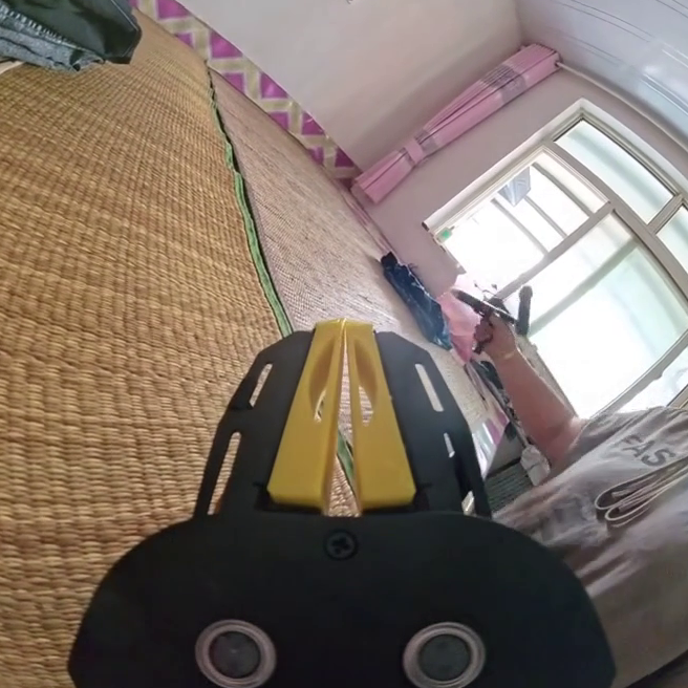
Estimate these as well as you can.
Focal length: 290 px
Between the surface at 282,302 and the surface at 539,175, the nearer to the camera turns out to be the surface at 282,302.
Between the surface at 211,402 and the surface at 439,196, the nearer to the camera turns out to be the surface at 211,402.
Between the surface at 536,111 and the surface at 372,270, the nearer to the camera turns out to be the surface at 372,270.
